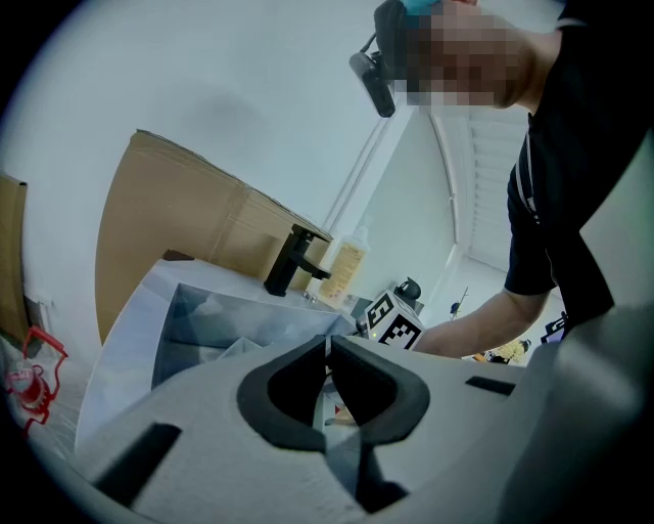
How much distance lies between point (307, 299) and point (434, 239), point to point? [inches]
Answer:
I'd say 92.8 inches.
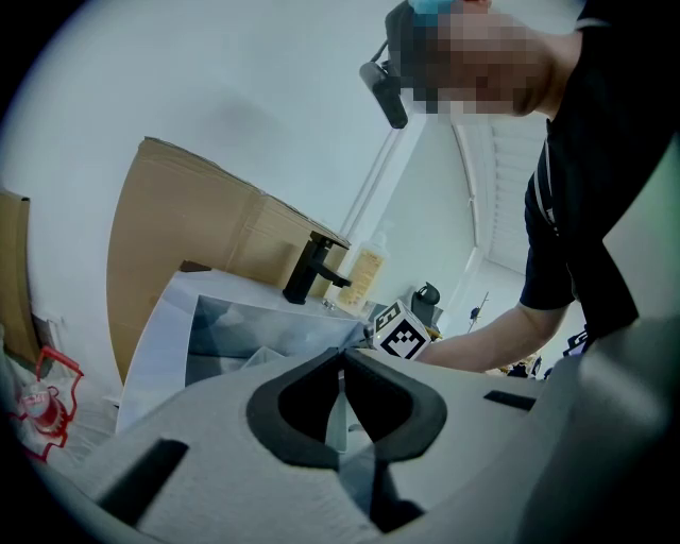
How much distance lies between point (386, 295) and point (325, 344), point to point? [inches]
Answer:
I'd say 37.8 inches.
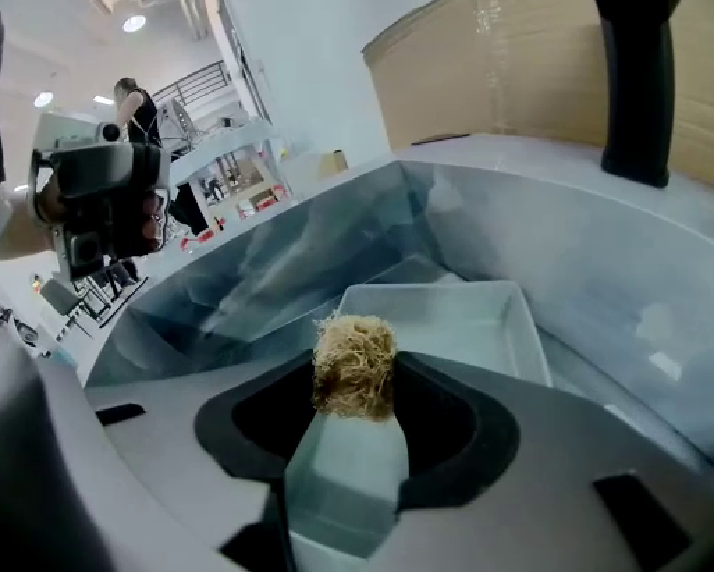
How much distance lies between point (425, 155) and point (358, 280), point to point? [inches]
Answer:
I'd say 6.5 inches.
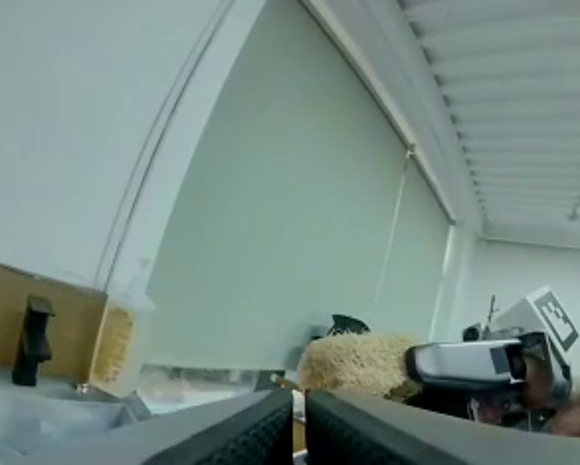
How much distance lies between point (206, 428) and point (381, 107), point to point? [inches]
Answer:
I'd say 101.9 inches.
